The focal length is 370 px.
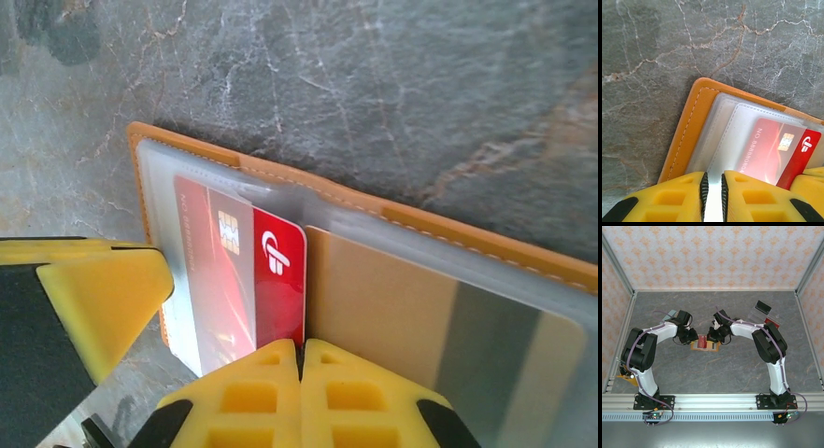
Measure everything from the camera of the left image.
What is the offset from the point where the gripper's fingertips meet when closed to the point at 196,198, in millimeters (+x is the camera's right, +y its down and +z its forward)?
(-31, -42, 12)

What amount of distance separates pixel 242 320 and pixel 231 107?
0.061m

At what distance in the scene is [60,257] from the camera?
4.26 inches

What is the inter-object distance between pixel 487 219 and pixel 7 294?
0.108m

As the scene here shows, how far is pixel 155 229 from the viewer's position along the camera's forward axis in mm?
131

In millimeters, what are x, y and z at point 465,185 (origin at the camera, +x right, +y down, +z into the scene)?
(30, -6, 67)

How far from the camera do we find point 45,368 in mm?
92

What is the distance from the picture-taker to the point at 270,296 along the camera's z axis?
0.094 metres

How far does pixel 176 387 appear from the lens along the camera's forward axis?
202 millimetres

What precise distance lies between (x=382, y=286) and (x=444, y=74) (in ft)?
0.135

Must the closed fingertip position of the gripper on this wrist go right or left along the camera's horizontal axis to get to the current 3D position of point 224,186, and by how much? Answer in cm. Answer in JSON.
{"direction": "left", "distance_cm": 2.1}

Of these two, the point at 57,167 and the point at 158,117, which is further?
the point at 57,167

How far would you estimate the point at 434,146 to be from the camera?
6.8cm

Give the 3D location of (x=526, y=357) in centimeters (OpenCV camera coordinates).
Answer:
(3.7, 2.3, 6.0)

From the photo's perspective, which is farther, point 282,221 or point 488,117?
point 282,221

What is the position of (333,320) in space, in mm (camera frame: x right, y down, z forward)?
(7, 24, 86)

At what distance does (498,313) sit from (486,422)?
0.024 m

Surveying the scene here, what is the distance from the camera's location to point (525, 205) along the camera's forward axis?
62 mm

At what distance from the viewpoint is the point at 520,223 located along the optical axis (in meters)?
0.063

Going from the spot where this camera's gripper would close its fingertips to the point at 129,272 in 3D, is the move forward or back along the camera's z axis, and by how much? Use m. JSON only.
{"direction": "forward", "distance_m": 0.018}

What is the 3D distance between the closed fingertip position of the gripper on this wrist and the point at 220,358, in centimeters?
4.5

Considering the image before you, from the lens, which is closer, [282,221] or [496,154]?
[496,154]

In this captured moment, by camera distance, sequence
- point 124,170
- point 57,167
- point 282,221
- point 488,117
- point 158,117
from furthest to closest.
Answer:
1. point 57,167
2. point 124,170
3. point 158,117
4. point 282,221
5. point 488,117

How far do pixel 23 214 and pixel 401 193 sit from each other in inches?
13.41

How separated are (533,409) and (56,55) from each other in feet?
0.683

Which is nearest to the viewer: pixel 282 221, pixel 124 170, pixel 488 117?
pixel 488 117

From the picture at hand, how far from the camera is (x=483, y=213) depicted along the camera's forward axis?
6.6 centimetres
